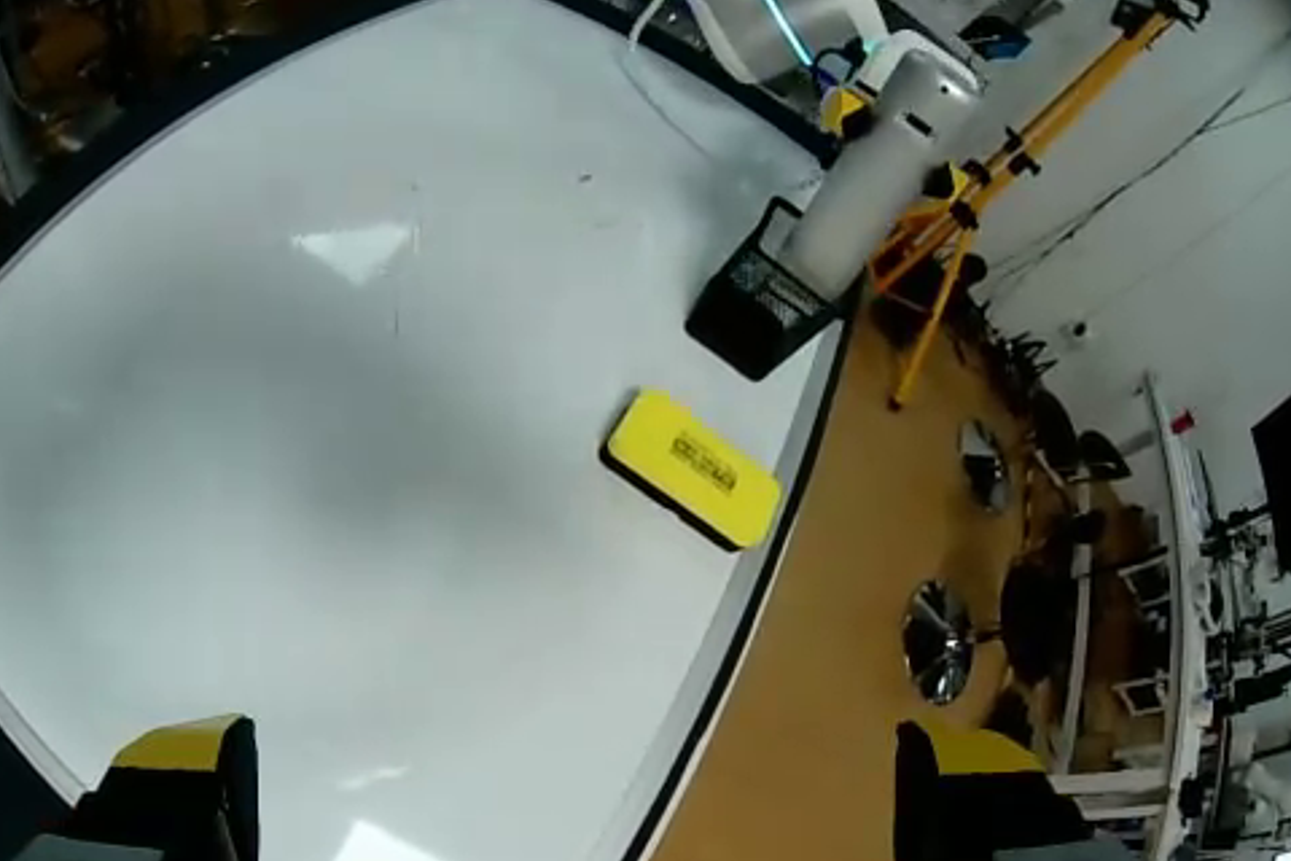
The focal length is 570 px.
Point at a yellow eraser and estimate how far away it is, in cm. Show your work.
Position in the image: (660, 445)
Edges: (622, 420), (770, 523)
Size in the image = sqrt((770 - 622)^2 + (523 - 420)^2) = 180 px
Real size ≈ 11.0 cm
Distance = focal length * real size / size in the image = 570 * 11.0 / 180 = 34.8 cm
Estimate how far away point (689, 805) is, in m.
1.049
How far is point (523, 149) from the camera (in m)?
0.416
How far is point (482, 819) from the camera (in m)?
0.249
